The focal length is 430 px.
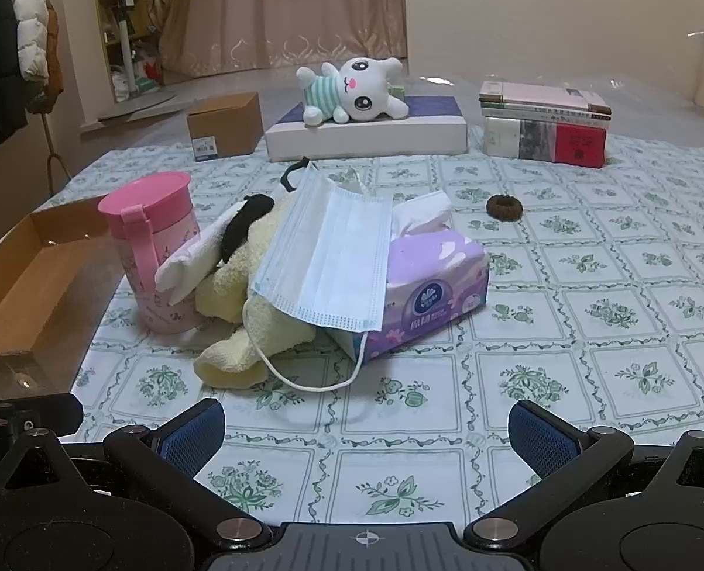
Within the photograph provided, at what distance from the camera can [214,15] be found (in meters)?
2.030

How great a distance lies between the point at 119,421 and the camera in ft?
1.032

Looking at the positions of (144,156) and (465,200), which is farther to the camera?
(144,156)

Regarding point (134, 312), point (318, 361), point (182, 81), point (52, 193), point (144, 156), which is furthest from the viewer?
point (182, 81)

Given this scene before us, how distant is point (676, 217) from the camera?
0.509 meters

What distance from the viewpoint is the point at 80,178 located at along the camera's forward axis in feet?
2.754

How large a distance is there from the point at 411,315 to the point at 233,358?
14.2cm

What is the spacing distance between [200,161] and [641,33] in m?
1.647

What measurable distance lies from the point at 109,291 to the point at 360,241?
1.008 ft

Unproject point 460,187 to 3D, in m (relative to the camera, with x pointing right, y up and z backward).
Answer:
(0.157, 0.144, -0.615)

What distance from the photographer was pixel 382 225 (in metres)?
0.375

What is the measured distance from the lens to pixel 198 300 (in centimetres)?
37.5

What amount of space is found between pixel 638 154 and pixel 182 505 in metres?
0.951

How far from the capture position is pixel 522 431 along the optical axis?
0.377 feet

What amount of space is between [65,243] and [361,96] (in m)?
0.552

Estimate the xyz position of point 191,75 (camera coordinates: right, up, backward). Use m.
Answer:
(-0.946, 1.234, -2.241)

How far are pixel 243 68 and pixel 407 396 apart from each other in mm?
2388

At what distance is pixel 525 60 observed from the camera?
54.29 inches

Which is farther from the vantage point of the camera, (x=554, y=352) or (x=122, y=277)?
(x=122, y=277)

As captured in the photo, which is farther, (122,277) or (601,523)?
(122,277)

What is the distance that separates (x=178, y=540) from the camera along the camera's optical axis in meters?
0.050

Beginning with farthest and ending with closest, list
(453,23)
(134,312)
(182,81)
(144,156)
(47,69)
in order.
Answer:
(182,81) > (453,23) > (47,69) > (144,156) > (134,312)

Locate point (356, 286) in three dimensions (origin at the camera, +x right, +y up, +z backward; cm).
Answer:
(0.3, 0.0, -32.0)
